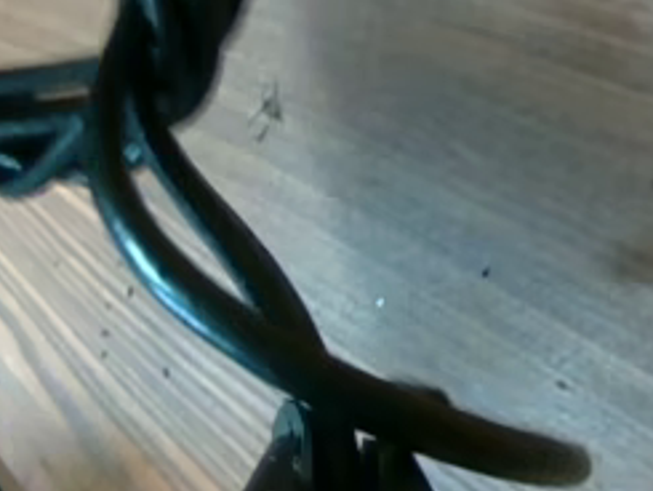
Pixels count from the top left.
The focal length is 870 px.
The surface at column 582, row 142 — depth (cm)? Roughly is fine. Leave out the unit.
21

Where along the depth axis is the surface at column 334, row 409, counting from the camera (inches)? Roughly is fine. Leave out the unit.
4

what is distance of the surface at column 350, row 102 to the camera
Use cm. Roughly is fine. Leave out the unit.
27

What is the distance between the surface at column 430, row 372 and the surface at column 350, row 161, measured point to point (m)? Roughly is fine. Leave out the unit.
0.07

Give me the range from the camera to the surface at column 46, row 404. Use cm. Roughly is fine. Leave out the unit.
46

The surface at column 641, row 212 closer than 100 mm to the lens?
no

